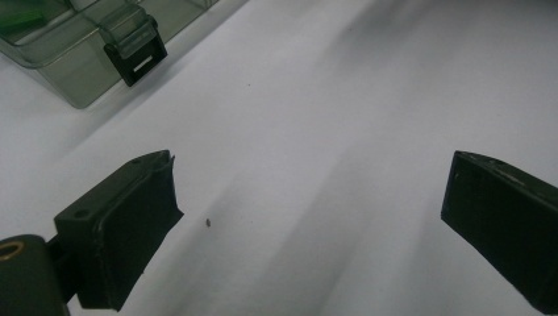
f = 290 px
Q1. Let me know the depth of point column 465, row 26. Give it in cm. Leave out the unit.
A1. 19.0

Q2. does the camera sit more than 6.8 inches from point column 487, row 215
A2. No.

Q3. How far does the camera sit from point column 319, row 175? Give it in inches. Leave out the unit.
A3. 5.3

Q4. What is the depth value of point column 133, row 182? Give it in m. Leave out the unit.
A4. 0.067

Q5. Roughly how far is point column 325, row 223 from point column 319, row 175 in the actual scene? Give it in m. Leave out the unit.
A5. 0.022

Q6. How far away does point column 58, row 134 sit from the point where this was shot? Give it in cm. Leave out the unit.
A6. 13.4

